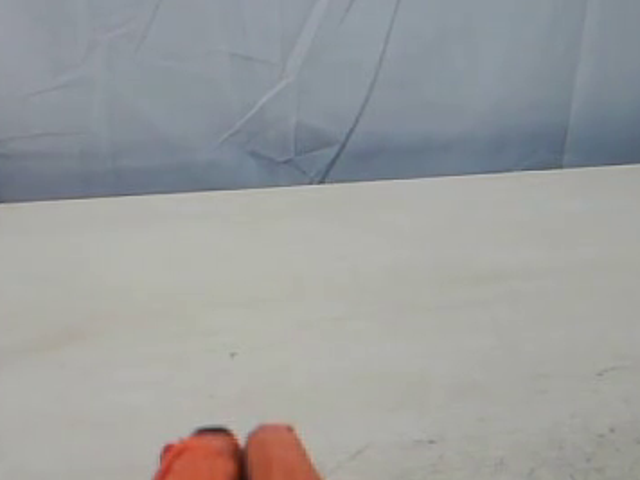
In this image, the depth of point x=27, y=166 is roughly 70.5 centimeters.
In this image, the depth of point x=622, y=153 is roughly 82.4 centimeters.
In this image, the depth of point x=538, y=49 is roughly 76.5 centimeters.
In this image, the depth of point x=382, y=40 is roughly 73.5 centimeters.
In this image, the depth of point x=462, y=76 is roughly 76.3 centimeters.
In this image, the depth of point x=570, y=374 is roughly 48.7 centimeters.
